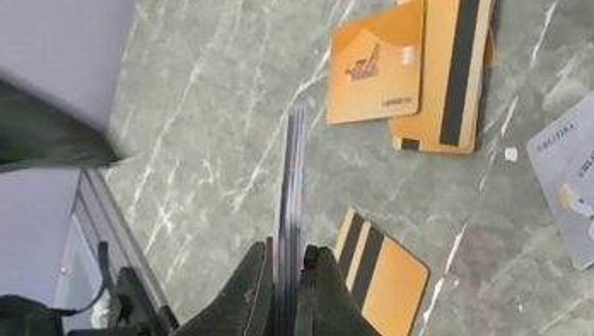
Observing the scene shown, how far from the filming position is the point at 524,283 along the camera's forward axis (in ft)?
0.929

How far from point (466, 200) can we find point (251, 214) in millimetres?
197

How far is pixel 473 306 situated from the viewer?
12.07 inches

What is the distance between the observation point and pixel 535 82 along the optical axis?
0.940 ft

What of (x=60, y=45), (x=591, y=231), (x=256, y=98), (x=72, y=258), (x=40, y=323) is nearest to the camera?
(x=591, y=231)

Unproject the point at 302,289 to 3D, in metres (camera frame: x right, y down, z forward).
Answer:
(0.001, 0.019, 0.116)

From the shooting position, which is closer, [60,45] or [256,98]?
[256,98]

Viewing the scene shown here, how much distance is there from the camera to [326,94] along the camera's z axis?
0.416 m

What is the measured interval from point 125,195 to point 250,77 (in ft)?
0.856

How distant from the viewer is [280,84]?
0.462 metres

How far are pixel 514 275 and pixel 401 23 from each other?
0.441ft

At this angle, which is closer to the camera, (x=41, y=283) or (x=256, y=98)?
(x=256, y=98)

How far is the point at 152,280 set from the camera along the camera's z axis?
2.052 feet

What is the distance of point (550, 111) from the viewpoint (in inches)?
11.01

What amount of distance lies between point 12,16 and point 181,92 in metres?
0.223

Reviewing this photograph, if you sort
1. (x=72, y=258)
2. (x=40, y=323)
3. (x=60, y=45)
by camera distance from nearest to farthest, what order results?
(x=40, y=323), (x=60, y=45), (x=72, y=258)

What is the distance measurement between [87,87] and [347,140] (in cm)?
45.7

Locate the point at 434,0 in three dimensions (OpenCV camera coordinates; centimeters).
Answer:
(6.3, -7.6, 33.4)

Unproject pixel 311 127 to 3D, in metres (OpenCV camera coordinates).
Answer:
(0.009, -0.024, 0.428)

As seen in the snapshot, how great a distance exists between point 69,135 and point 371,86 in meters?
0.206

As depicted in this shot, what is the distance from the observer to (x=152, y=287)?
2.047 ft

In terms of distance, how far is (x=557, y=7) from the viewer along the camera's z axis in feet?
0.920

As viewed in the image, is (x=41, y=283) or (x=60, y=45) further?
(x=41, y=283)
